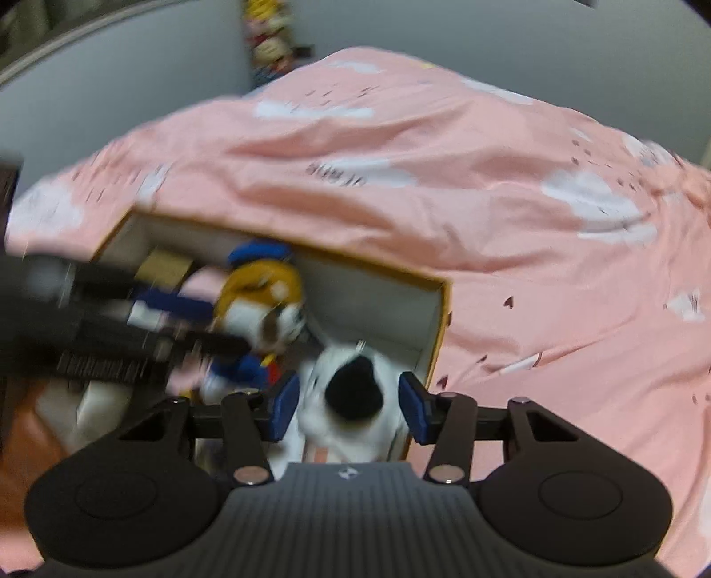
- Which of these is closer to the viewer: point (133, 68) or point (337, 159)?
- It looks like point (337, 159) is nearer.
- Which is at less depth: point (197, 351) or point (227, 82)?
- That's point (197, 351).
- please estimate depth for point (587, 306)
Measure in cm.
- About 30.8 cm.
- depth from camera for point (173, 55)
Measure in cm.
- It's about 114.0 cm away.
- the depth at point (399, 154)? Measure in cm.
- Close to 42.5 cm.
